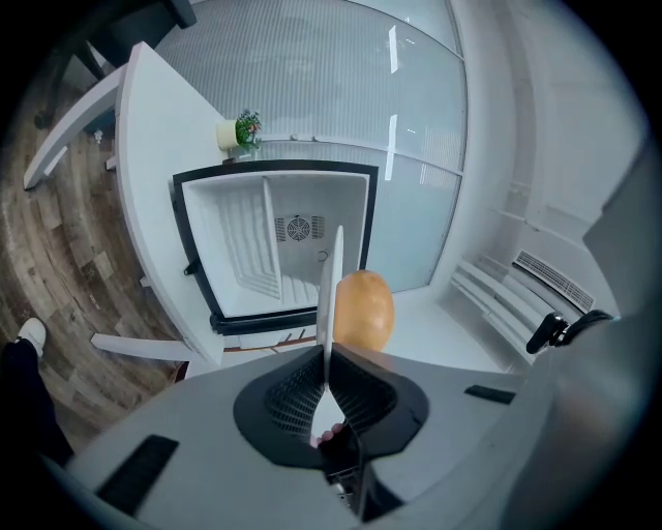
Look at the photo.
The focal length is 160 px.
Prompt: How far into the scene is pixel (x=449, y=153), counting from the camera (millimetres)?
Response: 823

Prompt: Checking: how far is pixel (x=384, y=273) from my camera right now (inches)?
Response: 46.1

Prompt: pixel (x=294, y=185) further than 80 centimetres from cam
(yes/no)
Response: No

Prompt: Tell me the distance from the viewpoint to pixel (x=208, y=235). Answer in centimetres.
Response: 32.9

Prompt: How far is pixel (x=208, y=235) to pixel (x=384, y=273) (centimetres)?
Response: 111.7

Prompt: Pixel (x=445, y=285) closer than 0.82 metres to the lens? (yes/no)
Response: No

